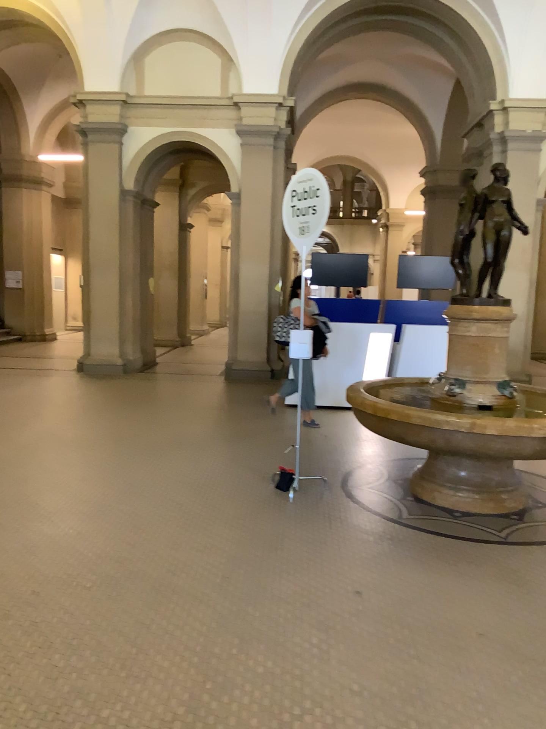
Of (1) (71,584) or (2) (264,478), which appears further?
(2) (264,478)

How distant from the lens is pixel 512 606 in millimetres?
3092

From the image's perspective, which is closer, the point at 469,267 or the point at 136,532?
the point at 136,532

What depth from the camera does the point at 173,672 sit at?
2.48 meters

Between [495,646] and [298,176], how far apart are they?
3393 mm

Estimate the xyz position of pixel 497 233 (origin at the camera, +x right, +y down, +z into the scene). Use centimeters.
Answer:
(171, -93, 458)

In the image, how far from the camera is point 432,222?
4973 mm

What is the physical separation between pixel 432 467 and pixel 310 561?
1.58 m

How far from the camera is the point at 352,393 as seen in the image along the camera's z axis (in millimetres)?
4621

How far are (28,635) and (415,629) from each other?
5.78 feet

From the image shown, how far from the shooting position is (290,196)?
15.5 ft

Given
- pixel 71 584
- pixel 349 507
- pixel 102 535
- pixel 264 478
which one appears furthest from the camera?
pixel 264 478

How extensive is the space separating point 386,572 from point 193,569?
1.08 meters

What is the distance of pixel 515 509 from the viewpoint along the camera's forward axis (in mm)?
4277

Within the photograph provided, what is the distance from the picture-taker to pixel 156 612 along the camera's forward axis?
291 centimetres

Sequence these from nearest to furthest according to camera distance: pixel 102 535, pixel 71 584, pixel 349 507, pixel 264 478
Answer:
pixel 71 584, pixel 102 535, pixel 349 507, pixel 264 478

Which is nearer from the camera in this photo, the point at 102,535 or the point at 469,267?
the point at 102,535

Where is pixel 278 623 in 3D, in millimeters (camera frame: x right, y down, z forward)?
(32, 1258, 2852)

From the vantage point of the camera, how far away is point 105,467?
500 cm

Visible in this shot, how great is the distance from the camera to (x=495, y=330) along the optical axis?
15.0 feet

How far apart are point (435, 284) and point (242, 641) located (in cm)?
315

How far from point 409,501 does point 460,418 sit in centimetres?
82

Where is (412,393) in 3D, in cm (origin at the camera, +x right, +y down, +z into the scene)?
(108, 28, 467)
